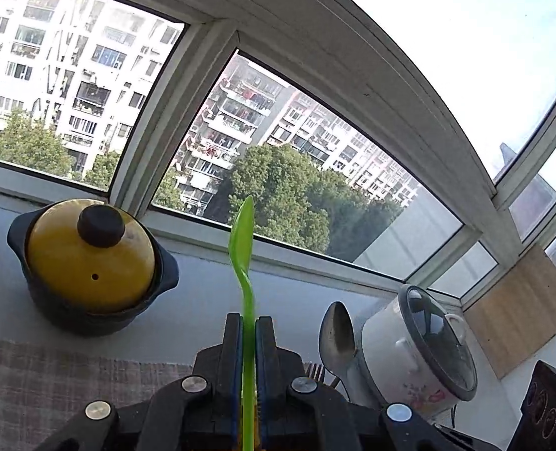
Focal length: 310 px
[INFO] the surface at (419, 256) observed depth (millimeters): 900
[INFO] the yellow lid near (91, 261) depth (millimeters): 250
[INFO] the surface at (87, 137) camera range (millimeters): 364
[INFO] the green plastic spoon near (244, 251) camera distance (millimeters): 141
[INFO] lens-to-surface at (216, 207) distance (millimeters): 532
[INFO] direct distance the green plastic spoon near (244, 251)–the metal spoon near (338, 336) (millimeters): 95
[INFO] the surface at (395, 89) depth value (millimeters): 389
